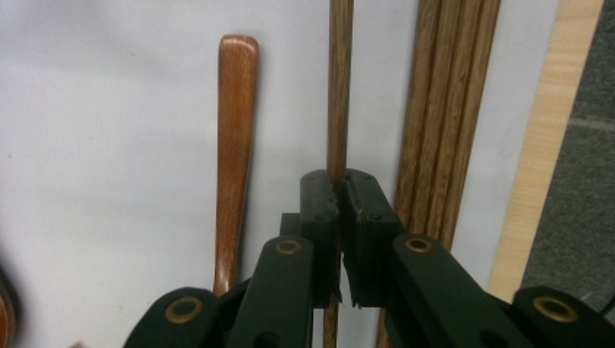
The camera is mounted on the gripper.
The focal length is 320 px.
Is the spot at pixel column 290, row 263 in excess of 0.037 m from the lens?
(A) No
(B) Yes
(B) Yes
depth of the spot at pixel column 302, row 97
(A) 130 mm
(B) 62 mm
(A) 130 mm
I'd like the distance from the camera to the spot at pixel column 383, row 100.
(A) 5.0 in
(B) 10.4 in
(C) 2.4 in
(A) 5.0 in
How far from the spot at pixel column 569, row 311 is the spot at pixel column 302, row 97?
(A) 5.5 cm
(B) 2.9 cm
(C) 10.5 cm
(C) 10.5 cm
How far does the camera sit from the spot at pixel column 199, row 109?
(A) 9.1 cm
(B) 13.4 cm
(B) 13.4 cm
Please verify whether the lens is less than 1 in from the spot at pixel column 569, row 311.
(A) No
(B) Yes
(A) No
